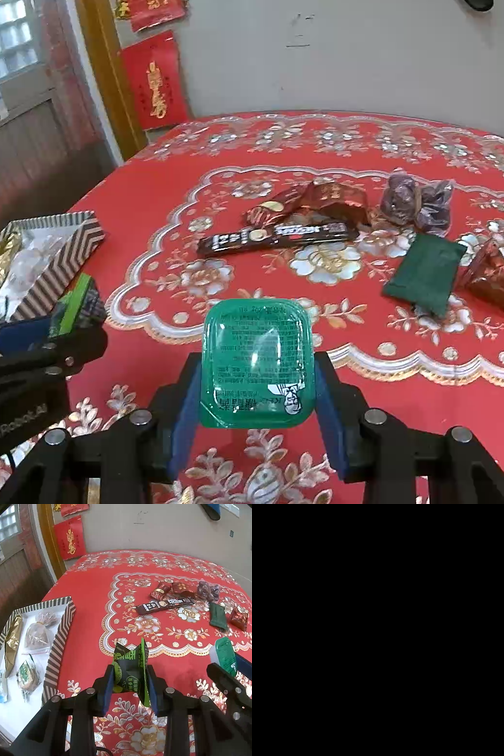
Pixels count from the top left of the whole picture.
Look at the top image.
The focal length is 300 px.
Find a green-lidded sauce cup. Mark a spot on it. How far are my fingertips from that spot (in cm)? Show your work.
Where the fingertips would meet: pixel (258, 365), depth ≈ 12.9 cm
Green-lidded sauce cup: pixel (257, 365), depth ≈ 10.9 cm
Forward = object depth − fingertip depth = 10.9 − 12.9 = -2.0 cm
Right of the fingertips ≈ 0.0 cm
Down from the fingertips ≈ -0.5 cm
Total distance = √(forward² + right² + down²) = √((-2.0)² + 0.0² + (-0.5)²) = 2.1 cm
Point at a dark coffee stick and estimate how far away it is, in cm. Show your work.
Location: (277, 237)
Edge pixels: (197, 246), (355, 228)
Size in pixels = √((355 − 197)² + (246 − 228)²) = 159 px
Actual size ≈ 14.8 cm
Depth = focal length × actual size / size in pixels = 300 × 14.8 / 159 = 27.9 cm
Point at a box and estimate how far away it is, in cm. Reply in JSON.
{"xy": [78, 251], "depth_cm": 28.4}
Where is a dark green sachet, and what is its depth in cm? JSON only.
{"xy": [425, 273], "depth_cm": 21.1}
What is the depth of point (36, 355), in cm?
9.9
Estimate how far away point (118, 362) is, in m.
0.205
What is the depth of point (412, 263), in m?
0.221
